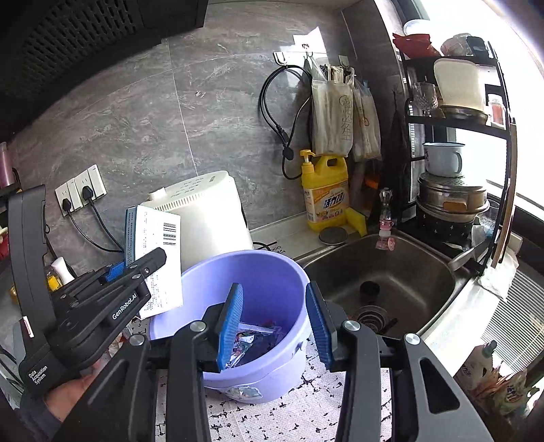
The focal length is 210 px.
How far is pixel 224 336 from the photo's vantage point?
2.92 inches

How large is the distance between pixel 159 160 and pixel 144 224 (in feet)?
1.206

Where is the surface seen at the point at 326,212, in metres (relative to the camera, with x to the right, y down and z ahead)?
(0.157, -0.024, 0.588)

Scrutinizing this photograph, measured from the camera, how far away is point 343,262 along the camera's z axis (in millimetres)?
550

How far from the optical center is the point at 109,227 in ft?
1.488

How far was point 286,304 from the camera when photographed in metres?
0.277

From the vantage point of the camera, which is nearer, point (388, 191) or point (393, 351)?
point (393, 351)

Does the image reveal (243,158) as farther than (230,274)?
Yes

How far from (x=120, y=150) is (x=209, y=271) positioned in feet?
1.332

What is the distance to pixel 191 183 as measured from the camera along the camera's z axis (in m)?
0.401

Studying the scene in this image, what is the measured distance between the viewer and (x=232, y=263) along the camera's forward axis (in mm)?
300

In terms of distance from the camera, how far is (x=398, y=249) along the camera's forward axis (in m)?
0.512

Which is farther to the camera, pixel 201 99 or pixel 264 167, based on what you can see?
pixel 264 167

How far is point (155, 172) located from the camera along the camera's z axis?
46.6 centimetres

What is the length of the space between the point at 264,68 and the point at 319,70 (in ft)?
0.503

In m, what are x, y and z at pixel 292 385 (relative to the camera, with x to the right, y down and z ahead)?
(0.029, 0.230, 0.226)

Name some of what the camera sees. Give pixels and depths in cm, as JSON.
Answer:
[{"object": "wrappers", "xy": [252, 340], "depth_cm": 23.5}, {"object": "bucket", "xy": [272, 268], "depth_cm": 28.0}, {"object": "steel sink", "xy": [391, 272], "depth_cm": 53.3}]

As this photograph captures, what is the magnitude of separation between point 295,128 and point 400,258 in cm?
47.4
